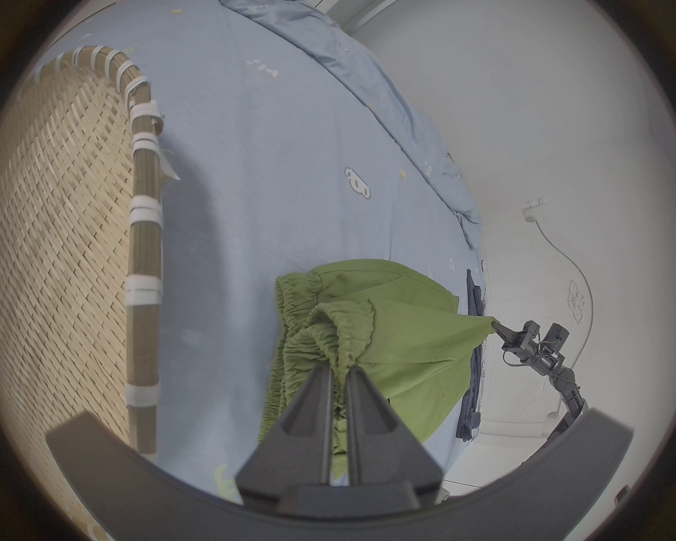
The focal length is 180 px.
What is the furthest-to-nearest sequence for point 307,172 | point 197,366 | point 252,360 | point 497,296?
point 497,296 → point 307,172 → point 252,360 → point 197,366

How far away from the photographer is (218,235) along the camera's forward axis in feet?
0.375

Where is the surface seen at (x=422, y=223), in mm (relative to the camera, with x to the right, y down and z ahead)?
(189, -105, 374)

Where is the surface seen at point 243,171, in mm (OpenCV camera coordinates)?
(-80, -84, 132)

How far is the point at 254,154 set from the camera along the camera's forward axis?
141mm

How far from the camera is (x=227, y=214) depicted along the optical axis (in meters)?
0.120

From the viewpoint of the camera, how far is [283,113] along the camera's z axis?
170 millimetres

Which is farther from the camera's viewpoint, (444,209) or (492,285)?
(492,285)

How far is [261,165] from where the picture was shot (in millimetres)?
144

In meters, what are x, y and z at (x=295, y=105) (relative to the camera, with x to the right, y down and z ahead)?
(-0.055, -0.218, 0.185)

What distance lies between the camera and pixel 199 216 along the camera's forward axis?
106 mm

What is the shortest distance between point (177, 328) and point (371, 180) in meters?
0.294

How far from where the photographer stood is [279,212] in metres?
0.151

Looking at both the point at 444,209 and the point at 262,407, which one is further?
the point at 444,209

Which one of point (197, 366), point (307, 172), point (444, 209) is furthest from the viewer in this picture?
point (444, 209)

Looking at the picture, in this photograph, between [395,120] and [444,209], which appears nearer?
[395,120]

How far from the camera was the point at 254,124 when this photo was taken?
0.143 m

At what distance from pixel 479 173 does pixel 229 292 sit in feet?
6.569

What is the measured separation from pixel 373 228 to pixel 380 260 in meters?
0.051

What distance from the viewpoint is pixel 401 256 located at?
10.94 inches

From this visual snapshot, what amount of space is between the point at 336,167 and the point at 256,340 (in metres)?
0.213

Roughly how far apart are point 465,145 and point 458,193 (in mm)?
1049

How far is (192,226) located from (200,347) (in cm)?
8.1
